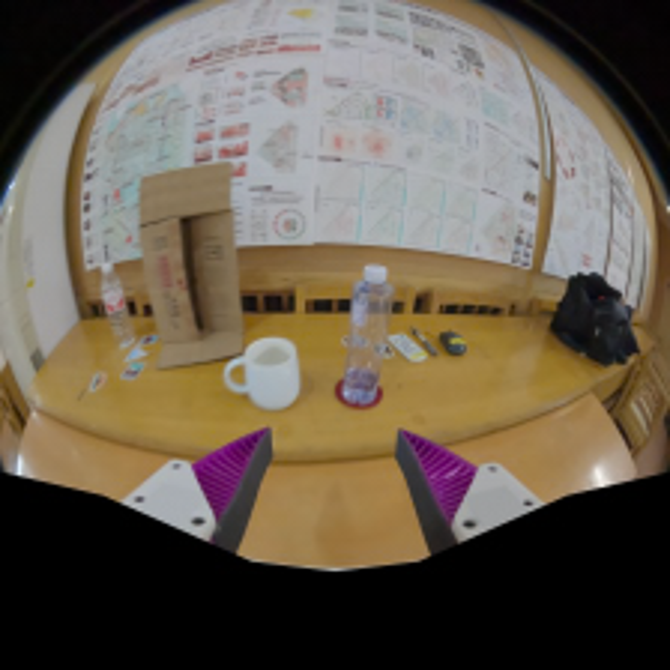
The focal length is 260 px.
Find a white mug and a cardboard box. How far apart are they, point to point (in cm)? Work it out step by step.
White mug: at (273, 372), depth ≈ 37.8 cm
Cardboard box: at (186, 234), depth ≈ 47.9 cm
Gap across the image ≈ 36.3 cm
Depth gap = 47.9 - 37.8 = 10.1 cm
Straight-line distance = √(gap across the image² + depth gap²) = √(36.3² + 10.1²) = 37.7 cm
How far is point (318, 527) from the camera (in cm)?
29.2
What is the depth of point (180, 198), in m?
0.404
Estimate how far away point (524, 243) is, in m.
0.735
